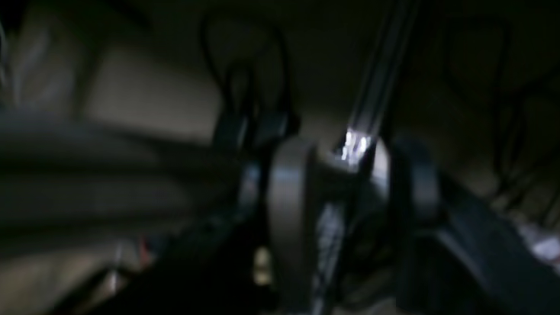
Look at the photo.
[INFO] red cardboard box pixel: No red cardboard box visible
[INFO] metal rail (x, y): 385,77
